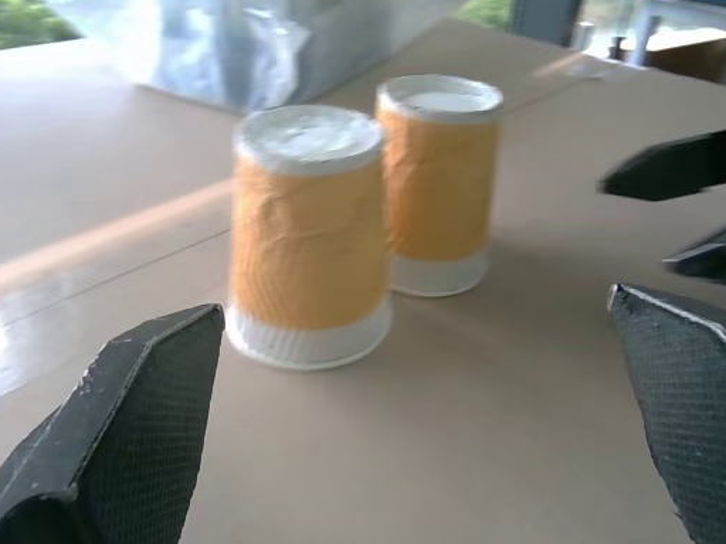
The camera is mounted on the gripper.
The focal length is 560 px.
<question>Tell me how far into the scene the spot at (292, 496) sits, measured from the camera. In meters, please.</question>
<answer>Its depth is about 0.183 m.</answer>
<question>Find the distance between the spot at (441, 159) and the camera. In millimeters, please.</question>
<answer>Looks like 250 mm.</answer>
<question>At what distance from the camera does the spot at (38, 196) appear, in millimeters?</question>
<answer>Roughly 339 mm.</answer>
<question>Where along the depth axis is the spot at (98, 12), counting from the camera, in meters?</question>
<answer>Depth: 0.475 m.</answer>
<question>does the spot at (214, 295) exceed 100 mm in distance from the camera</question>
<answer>Yep</answer>
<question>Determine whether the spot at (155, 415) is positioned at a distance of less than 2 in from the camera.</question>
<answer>Nope</answer>
